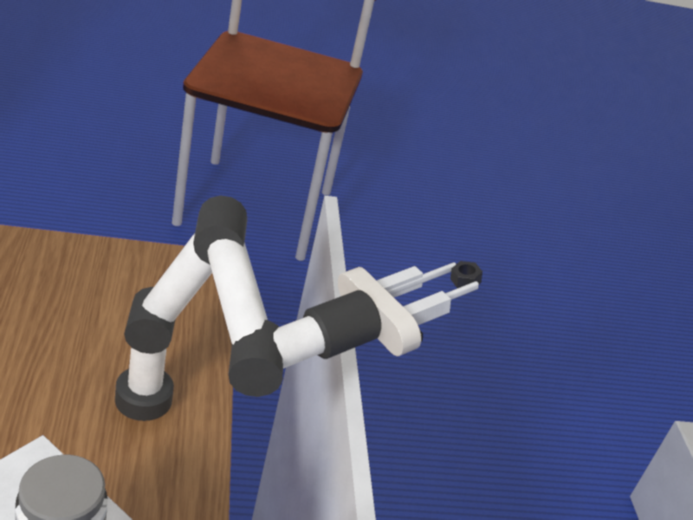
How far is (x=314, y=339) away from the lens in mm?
985

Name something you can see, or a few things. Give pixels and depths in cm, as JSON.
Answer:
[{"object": "nut", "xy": [465, 274], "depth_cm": 110.8}]

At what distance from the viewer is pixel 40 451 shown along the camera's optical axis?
861 mm

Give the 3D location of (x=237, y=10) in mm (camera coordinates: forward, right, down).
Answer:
(2723, -320, -732)

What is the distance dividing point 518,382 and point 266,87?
1.05 m

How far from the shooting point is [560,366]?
2.57m

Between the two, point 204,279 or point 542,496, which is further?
point 542,496

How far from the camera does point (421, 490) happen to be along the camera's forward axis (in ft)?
6.96

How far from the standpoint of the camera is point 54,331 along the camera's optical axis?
1.28 meters

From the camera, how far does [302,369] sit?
149.0 centimetres

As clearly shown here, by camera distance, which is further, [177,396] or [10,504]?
[177,396]

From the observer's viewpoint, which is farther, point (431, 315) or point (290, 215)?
point (290, 215)

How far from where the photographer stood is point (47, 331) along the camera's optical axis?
1282 millimetres

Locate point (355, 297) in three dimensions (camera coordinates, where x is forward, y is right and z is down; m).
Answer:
(1.014, 0.010, 0.041)

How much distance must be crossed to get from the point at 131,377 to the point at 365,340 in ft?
1.11

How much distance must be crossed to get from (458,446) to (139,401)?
4.063 feet

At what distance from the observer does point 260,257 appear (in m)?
2.69

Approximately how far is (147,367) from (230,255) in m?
0.23
